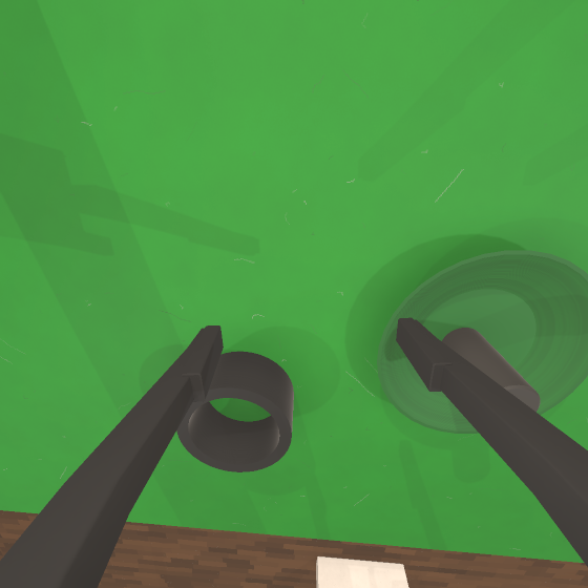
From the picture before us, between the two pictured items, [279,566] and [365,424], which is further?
[279,566]

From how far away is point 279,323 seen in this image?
0.266m

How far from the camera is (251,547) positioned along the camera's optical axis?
1618 mm

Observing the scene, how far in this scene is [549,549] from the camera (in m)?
0.387

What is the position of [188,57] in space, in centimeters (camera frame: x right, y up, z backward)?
(-6.5, 14.6, -19.0)

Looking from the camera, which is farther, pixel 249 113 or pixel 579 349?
pixel 579 349

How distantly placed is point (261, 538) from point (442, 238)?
1888 millimetres

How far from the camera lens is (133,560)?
1710 millimetres

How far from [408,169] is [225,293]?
0.547ft

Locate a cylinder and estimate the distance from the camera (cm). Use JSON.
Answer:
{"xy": [491, 363], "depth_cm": 21.2}

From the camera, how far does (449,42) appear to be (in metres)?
0.183

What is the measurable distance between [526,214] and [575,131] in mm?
55

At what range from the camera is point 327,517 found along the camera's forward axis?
37.6cm

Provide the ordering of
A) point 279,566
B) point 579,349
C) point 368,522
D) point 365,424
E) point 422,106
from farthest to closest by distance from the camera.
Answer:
point 279,566, point 368,522, point 365,424, point 579,349, point 422,106

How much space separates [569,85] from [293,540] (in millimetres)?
1971

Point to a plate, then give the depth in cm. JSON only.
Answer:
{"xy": [506, 312], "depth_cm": 25.0}

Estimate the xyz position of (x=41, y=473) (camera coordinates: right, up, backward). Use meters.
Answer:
(-0.295, -0.209, -0.360)

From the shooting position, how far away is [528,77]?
0.618 feet

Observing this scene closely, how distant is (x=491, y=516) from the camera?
364 mm
